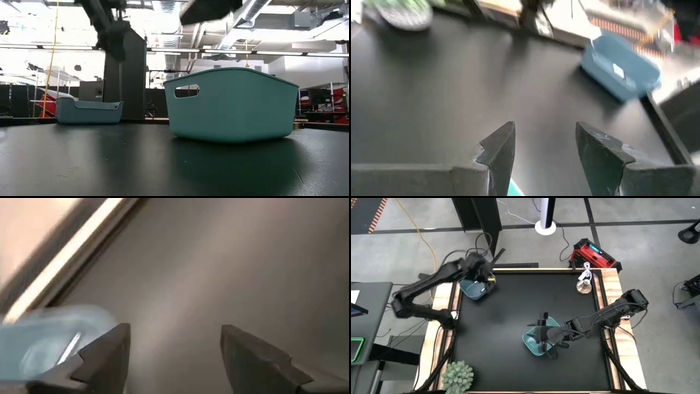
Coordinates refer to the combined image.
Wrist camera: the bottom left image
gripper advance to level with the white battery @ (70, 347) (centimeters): 17.6
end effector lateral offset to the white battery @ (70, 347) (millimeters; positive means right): -119
